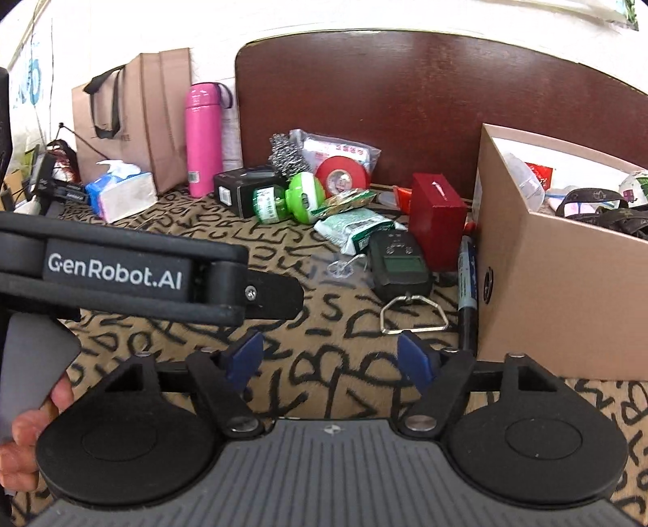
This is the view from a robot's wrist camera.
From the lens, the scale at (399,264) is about 24.9 cm away.
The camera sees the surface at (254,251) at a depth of 30.2 cm.
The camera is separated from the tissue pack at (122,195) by 38.2 cm.
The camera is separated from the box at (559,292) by 12.8 cm.
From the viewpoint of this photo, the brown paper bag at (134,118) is 38.9 cm away.
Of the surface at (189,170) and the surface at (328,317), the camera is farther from the surface at (189,170).
